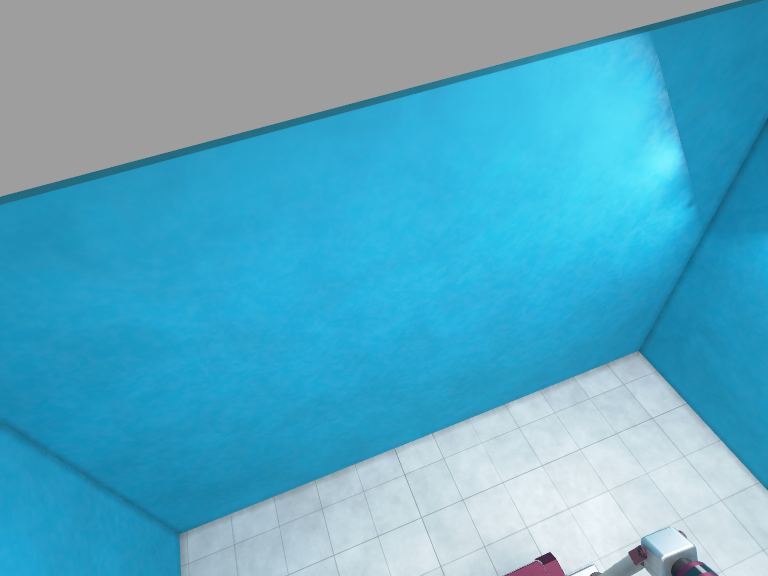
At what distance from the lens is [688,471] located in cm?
301.0

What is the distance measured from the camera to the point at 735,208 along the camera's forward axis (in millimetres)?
2489

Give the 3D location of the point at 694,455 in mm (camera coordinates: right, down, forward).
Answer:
(2095, 1130, 3074)

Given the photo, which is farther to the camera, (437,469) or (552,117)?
(437,469)

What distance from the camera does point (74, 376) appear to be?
5.899 feet

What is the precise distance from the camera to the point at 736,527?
277.1cm

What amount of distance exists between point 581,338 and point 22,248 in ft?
10.016

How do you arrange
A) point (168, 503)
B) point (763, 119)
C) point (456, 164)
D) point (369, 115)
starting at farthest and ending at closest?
point (168, 503)
point (763, 119)
point (456, 164)
point (369, 115)

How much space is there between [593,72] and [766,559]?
295.1 centimetres

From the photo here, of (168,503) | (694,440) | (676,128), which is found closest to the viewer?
(676,128)

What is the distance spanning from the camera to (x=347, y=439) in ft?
9.718

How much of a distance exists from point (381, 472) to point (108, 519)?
1648 mm

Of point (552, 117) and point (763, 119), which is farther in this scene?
point (763, 119)

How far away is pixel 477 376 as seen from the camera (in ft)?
9.800

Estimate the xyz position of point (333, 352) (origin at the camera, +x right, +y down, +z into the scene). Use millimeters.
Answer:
(-252, 322, 2273)

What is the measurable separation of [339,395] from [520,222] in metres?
1.347

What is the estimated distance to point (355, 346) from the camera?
90.62 inches

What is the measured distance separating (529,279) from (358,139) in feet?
4.364

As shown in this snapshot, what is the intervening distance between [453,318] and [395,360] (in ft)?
1.305

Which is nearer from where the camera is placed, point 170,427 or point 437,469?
point 170,427

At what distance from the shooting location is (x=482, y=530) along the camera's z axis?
2.898 metres

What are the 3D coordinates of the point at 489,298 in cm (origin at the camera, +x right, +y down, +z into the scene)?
(56.1, 5.6, 242.1)

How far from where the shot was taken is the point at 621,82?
173.7 cm
